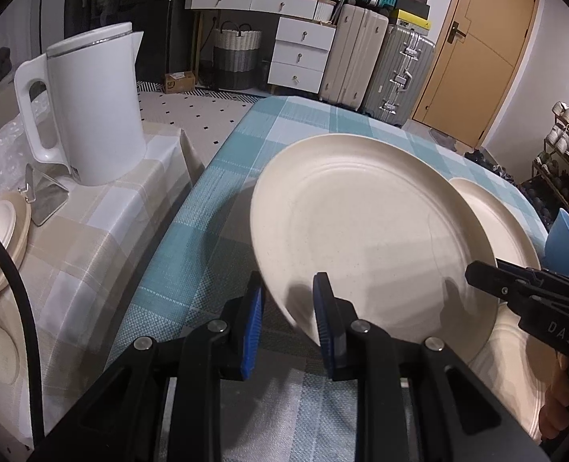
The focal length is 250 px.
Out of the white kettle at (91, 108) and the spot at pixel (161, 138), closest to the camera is the white kettle at (91, 108).
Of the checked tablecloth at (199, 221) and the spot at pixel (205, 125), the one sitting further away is the spot at pixel (205, 125).
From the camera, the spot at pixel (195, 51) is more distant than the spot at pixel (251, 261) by 153 cm.
